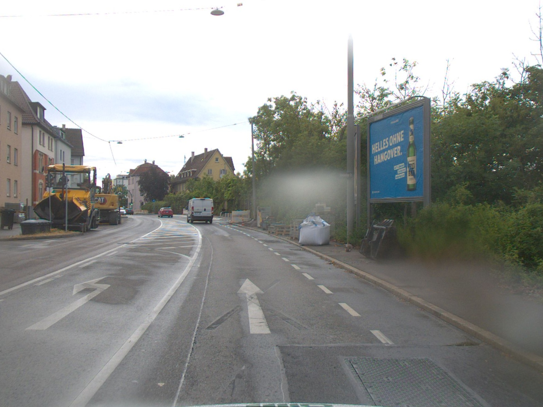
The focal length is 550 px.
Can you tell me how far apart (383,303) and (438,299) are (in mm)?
860

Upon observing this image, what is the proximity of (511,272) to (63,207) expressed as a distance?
27257mm

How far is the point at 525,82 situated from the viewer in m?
18.7

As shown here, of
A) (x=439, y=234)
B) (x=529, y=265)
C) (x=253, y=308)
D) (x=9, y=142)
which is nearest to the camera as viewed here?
(x=253, y=308)

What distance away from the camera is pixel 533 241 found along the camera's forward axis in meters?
10.4

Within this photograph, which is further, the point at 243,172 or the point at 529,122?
the point at 243,172

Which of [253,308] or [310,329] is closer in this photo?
[310,329]

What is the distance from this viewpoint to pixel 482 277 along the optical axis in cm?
1067

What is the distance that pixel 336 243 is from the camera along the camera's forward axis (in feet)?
72.3

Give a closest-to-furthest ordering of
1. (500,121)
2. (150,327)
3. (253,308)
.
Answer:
1. (150,327)
2. (253,308)
3. (500,121)

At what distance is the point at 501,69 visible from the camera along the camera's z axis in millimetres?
18137

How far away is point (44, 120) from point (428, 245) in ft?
199

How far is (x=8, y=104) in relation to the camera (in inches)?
1834

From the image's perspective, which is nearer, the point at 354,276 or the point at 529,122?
the point at 354,276

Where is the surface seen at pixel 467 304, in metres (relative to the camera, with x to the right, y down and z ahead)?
(2.92, 1.44, 8.24)

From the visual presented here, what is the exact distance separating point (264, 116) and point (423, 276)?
5198cm

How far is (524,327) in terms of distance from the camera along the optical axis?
6.69 metres

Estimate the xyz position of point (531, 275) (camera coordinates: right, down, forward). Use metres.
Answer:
(4.73, 1.25, 10.08)

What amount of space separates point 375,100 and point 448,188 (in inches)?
345

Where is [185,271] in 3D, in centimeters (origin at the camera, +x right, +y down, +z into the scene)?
(-201, 150, 1274)

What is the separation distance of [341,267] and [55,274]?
6899mm

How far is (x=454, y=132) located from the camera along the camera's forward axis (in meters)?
17.3

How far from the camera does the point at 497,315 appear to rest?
7.37m
